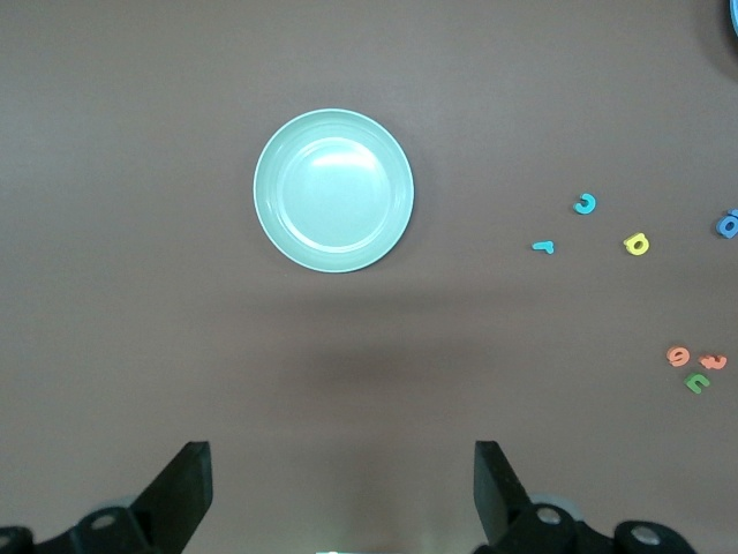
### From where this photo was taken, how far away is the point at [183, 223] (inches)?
23.2 inches, roughly.

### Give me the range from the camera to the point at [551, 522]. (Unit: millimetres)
Its depth is about 101 millimetres.

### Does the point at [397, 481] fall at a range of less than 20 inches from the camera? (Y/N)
N

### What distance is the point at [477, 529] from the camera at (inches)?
25.6 inches from the camera.

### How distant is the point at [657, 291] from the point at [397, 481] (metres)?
roughly 0.439 metres

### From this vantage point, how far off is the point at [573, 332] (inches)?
23.3 inches.

